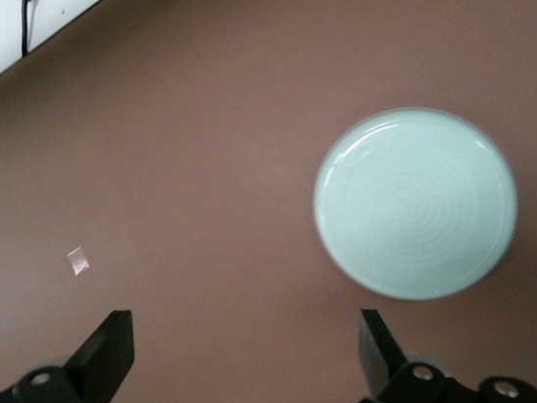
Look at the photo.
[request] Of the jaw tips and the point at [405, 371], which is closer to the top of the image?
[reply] the jaw tips
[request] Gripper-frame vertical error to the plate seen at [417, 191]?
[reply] up 31mm
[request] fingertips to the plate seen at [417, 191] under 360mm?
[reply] yep
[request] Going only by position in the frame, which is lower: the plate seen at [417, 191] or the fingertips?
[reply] the fingertips
